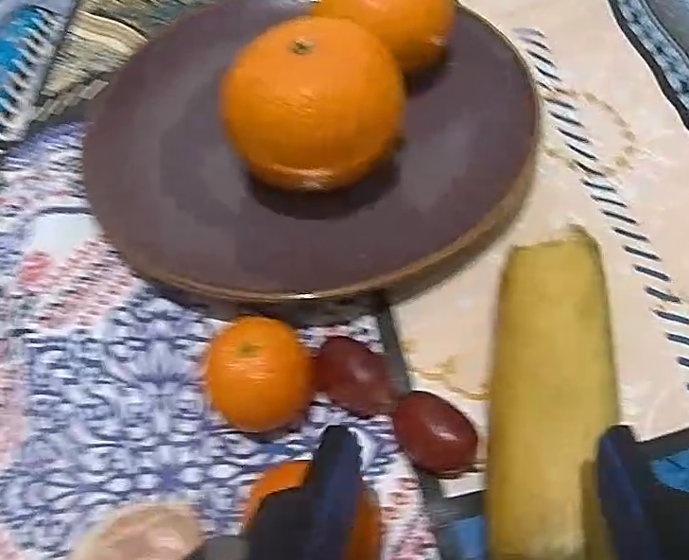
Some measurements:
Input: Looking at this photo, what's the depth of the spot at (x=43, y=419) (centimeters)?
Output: 17.7 centimeters
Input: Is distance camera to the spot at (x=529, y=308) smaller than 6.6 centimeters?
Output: nope
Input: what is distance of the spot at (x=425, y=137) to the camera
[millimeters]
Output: 238 millimeters
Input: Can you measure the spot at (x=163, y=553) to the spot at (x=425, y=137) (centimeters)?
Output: 18.5 centimeters
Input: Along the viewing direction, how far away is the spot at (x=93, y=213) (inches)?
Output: 8.1 inches
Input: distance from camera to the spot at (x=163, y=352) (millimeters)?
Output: 188 millimeters
